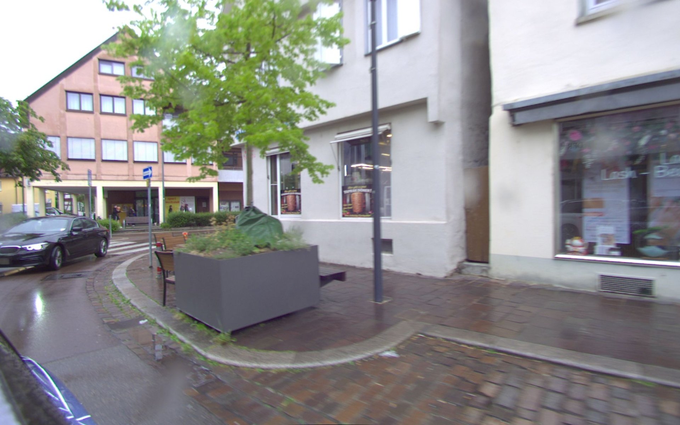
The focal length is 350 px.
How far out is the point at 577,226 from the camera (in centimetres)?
621

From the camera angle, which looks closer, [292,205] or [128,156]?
[292,205]

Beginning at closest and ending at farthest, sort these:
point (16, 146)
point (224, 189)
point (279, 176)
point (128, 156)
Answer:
1. point (279, 176)
2. point (16, 146)
3. point (128, 156)
4. point (224, 189)

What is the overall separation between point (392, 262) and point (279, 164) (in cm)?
468

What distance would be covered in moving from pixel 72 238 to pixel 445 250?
35.3 feet

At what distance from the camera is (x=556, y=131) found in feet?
18.4

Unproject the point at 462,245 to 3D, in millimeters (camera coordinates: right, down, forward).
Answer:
(2495, 652, 6911)

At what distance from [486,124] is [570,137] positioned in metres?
2.20

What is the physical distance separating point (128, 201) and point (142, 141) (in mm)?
7423

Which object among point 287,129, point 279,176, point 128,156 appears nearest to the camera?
point 287,129

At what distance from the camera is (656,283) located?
16.1ft

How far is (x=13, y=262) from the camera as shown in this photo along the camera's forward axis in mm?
9112

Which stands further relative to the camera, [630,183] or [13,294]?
[13,294]

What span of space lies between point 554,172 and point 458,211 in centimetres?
173

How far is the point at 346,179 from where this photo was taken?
861cm

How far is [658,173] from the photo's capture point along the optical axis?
17.1 feet

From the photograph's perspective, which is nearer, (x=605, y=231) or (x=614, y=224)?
(x=614, y=224)

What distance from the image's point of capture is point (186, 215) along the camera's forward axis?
26757mm

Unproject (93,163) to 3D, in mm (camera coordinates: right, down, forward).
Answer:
(-17297, -3310, 25327)

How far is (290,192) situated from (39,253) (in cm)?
674

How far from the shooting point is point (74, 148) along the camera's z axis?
24.9 meters

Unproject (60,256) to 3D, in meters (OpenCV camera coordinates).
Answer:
(-7.80, 1.26, 10.05)

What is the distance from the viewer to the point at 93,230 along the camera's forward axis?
1209cm
